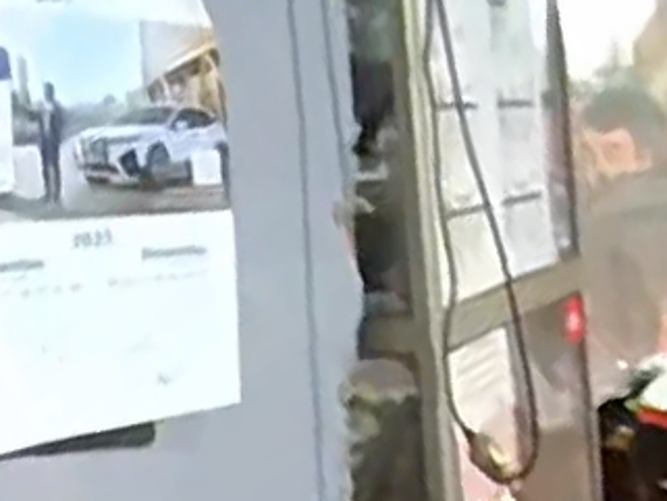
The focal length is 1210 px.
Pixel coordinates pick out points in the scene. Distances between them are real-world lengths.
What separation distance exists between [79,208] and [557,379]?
1293 millimetres

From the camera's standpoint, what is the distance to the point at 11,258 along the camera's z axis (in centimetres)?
100.0

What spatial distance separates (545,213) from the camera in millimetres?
1920

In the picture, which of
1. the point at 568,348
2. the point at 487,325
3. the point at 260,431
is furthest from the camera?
the point at 568,348

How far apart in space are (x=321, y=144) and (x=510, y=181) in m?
0.409

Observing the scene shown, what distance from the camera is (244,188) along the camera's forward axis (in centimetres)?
142.0

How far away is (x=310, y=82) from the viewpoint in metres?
1.473

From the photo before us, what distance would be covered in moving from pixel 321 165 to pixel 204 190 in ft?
1.244

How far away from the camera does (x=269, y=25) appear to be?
4.660 feet

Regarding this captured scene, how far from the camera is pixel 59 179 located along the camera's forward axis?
3.393 feet

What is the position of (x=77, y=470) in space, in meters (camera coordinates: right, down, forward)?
(-0.219, 0.189, 1.049)

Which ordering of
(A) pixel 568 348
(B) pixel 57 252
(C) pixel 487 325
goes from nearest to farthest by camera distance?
(B) pixel 57 252 < (C) pixel 487 325 < (A) pixel 568 348

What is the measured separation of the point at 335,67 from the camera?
1.525 meters

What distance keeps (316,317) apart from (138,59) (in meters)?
0.485

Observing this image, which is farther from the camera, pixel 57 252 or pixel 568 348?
pixel 568 348

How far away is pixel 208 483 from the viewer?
125.6 centimetres

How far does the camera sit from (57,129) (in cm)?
102.9

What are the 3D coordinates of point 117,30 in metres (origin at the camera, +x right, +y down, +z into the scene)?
(-0.189, -0.193, 1.061)

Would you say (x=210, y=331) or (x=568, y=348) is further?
(x=568, y=348)

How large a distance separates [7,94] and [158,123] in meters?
0.148

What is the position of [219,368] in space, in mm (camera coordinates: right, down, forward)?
(-106, 109, 1126)

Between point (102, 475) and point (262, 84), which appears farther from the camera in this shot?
point (262, 84)

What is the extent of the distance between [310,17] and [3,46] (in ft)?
1.816
